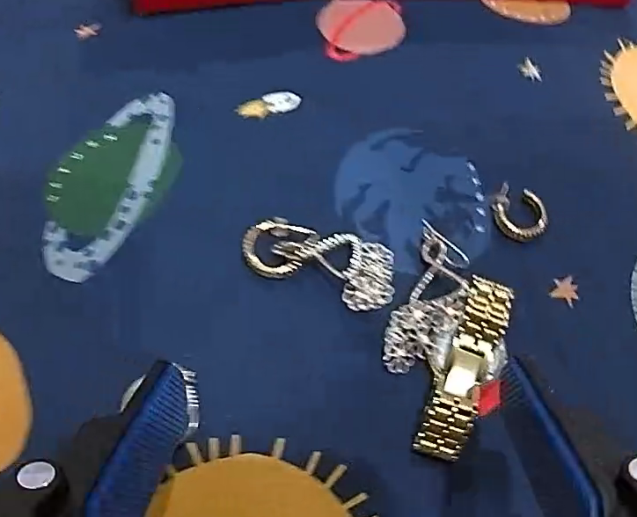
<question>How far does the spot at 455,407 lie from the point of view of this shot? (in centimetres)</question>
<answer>About 13.1 centimetres from the camera.</answer>
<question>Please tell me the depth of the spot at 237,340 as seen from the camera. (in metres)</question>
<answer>Maybe 0.146 metres.</answer>
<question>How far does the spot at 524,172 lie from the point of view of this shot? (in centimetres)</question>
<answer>Roughly 17.5 centimetres.</answer>
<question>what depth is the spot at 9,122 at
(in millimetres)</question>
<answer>Estimated at 177 millimetres.</answer>
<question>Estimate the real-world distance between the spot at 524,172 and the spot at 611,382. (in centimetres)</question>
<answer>It's about 7.7 centimetres.</answer>
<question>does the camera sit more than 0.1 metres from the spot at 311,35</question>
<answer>yes</answer>
